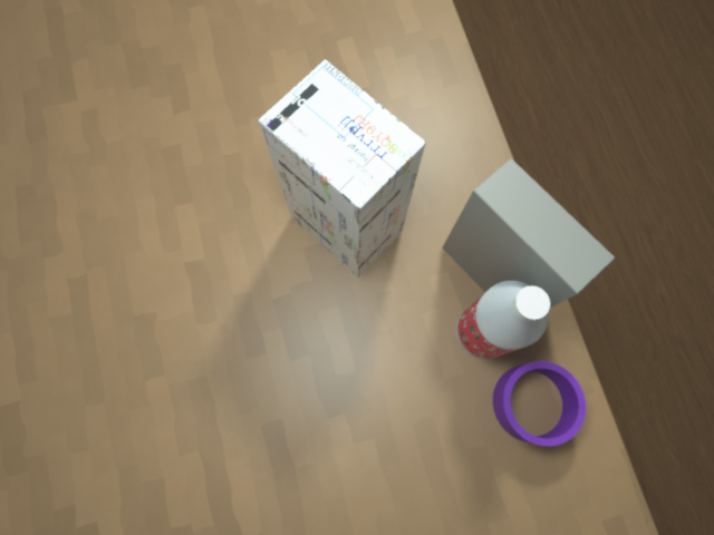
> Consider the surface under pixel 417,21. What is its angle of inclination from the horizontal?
Roughly 0°
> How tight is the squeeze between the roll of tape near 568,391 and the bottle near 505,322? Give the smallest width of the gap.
Roughly 2.1 centimeters
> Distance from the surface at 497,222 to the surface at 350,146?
Roughly 16.2 centimeters
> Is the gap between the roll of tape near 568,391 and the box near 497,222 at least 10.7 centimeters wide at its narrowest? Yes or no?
No
